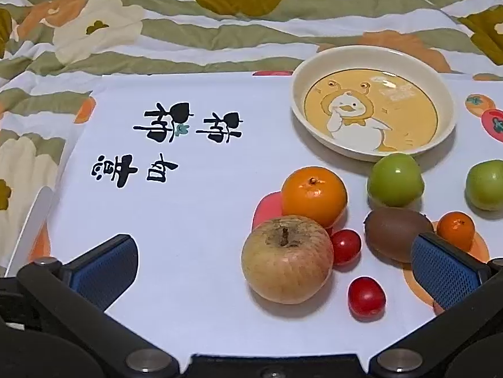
- d(the flowered quilt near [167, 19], the kiwi near [397, 234]): 83 centimetres
- width across the yellow-red apple: 7 centimetres
- farther from lens, the flowered quilt or the yellow-red apple: The flowered quilt
- closest between the white printed cloth and the kiwi: The kiwi
